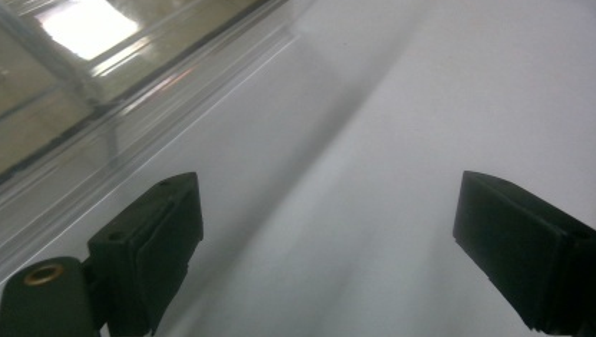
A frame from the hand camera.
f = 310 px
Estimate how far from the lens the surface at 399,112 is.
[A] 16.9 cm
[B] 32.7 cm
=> A
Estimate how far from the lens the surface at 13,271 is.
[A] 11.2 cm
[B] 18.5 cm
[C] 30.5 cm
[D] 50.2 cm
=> A
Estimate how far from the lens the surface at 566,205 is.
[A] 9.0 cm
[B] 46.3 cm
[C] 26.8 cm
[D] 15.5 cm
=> D
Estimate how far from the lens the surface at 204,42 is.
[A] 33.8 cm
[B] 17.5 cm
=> B
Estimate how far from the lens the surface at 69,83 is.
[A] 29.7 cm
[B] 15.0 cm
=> B
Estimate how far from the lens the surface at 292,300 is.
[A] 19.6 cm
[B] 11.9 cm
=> B
